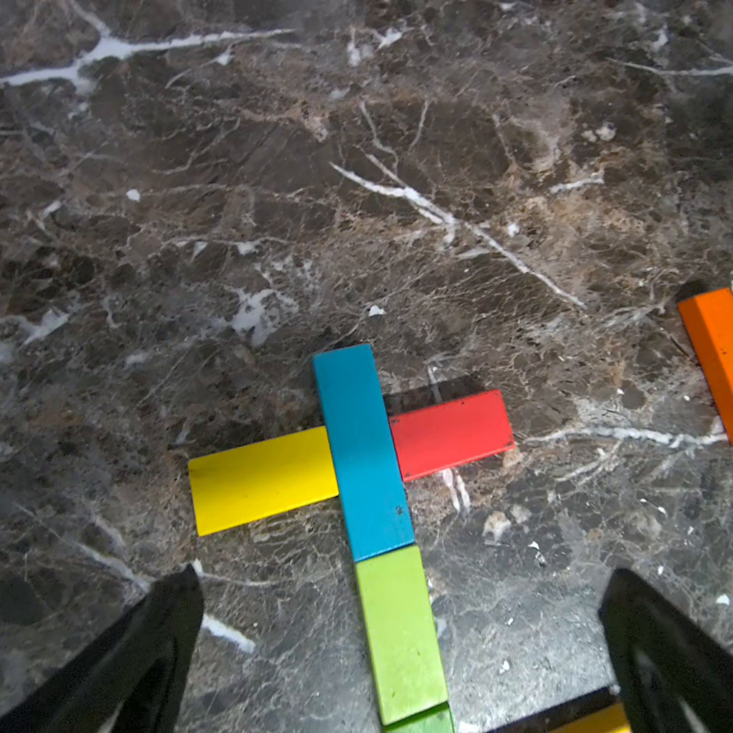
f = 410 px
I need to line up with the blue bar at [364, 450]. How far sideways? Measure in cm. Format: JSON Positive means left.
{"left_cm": 1.4}

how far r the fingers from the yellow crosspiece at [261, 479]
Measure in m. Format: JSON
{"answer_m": 0.102}

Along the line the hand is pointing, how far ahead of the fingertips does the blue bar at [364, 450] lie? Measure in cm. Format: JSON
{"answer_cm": 8.9}

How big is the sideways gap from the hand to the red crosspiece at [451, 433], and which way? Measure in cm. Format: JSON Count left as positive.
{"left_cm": -2.8}

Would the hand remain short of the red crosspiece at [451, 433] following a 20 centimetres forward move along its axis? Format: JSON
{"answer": false}

